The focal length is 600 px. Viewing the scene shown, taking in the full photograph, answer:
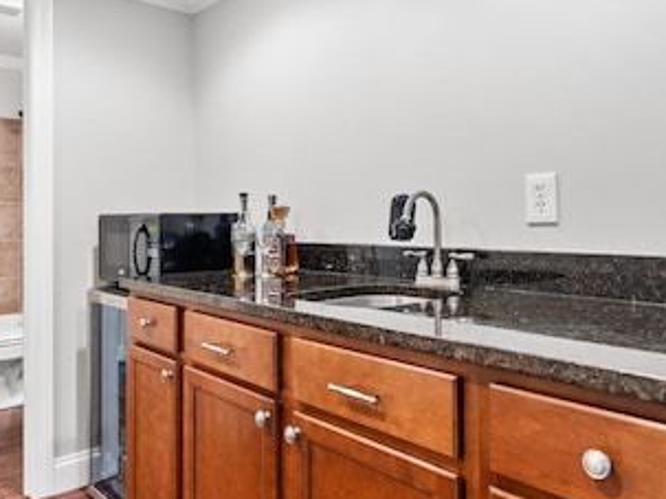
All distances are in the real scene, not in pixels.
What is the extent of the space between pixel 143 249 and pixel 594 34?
1614 mm

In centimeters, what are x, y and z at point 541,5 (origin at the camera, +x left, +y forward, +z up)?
(-54, 151, 63)

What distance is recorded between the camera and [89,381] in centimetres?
254

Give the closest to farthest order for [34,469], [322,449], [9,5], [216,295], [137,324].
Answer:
[322,449] < [216,295] < [137,324] < [34,469] < [9,5]

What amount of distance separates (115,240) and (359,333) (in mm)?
1550

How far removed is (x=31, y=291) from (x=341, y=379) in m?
1.73

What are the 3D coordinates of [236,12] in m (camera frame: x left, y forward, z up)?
(0.43, 2.57, 1.05)

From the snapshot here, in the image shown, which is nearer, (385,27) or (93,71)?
(385,27)

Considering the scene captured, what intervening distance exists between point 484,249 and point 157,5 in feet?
6.52

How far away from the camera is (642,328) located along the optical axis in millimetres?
1041

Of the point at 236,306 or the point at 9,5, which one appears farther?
the point at 9,5

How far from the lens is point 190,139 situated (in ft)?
9.35

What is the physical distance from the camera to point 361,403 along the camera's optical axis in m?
1.11

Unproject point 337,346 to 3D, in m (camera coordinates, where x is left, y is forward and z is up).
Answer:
(-0.01, 1.17, -0.19)

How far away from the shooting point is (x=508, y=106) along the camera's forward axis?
1601 mm

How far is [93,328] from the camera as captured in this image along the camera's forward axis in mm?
2500

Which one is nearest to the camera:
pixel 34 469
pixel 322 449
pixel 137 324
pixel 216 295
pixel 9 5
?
pixel 322 449

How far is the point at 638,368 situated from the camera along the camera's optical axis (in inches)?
29.8

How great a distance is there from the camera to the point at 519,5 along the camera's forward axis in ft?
5.11

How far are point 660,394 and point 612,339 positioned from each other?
229 mm

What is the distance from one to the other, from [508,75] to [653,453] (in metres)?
1.12

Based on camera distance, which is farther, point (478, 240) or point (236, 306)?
point (478, 240)

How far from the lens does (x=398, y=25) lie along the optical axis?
6.15 feet
